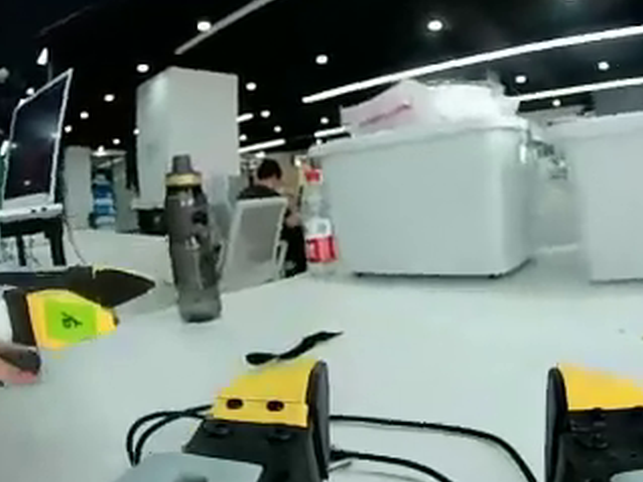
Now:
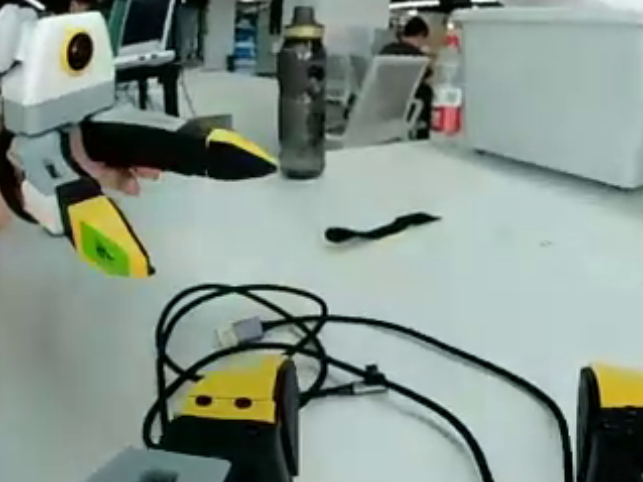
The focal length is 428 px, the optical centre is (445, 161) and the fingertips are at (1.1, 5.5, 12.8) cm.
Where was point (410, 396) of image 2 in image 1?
[379, 460]
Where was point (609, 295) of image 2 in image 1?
[514, 355]
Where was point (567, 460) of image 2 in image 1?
[531, 473]
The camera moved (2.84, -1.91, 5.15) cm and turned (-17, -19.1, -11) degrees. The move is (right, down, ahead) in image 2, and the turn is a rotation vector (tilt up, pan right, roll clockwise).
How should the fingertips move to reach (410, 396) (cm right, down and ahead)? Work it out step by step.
In image 1: (379, 460)
Lens distortion: too large to triangulate
Estimated depth ≈ 19.9 cm
Right of the camera ≈ -1.8 cm
Down from the camera ≈ 12.3 cm
Offset = (right, down, depth) - fingertips = (-1.8, 12.3, 19.9) - (1.1, 5.5, 12.8) = (-2.9, 6.8, 7.1) cm
Between the fingers? no
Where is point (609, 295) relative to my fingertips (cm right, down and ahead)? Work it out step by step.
In image 1: (514, 355)
Lens distortion: too large to triangulate
Estimated depth ≈ 32.8 cm
Right of the camera ≈ 13.8 cm
Down from the camera ≈ 11.2 cm
Offset = (right, down, depth) - fingertips = (13.8, 11.2, 32.8) - (1.1, 5.5, 12.8) = (12.7, 5.7, 20.0) cm
Between the fingers? no
